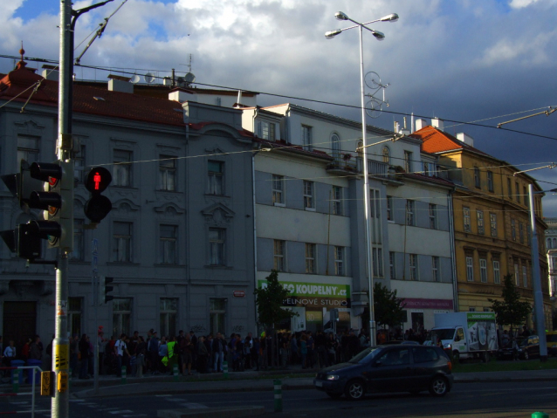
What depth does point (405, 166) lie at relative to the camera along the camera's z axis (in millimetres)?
50469

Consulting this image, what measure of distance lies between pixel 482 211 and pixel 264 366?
96.4 feet

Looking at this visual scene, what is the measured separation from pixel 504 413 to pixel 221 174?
23953 millimetres

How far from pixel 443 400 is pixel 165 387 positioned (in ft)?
26.6

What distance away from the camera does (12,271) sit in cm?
3006

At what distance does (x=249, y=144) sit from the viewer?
3847cm

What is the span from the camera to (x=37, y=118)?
31.7 m

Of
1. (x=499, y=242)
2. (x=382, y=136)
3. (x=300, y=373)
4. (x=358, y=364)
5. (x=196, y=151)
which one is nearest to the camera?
(x=358, y=364)

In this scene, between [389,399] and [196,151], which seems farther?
[196,151]

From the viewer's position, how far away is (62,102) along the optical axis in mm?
10211

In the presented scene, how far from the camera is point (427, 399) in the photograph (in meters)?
19.5

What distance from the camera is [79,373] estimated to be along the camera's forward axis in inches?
1080

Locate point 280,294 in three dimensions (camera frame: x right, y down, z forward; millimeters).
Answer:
(99, 3869, 34125)

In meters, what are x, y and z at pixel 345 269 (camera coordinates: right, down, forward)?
(3.86, 3.48, 43.56)

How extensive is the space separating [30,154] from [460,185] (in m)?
33.2

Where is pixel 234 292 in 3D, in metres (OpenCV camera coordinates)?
(-2.14, 4.06, 36.59)

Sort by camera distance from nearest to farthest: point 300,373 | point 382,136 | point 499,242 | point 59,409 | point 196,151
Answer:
point 59,409 < point 300,373 < point 196,151 < point 382,136 < point 499,242

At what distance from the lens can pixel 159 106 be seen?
37.2 metres

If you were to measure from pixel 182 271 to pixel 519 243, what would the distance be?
36578mm

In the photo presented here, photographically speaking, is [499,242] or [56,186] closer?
[56,186]

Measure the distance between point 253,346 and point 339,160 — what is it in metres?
15.3

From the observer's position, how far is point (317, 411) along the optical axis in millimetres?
16734
